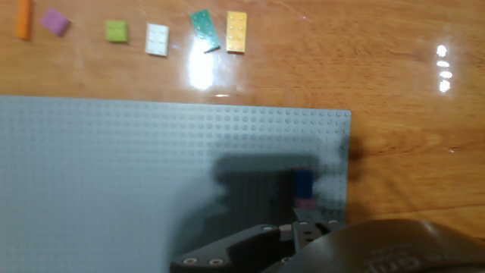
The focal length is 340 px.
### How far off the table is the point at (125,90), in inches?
Roughly 0.0 inches.

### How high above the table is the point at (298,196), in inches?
Roughly 0.9 inches.

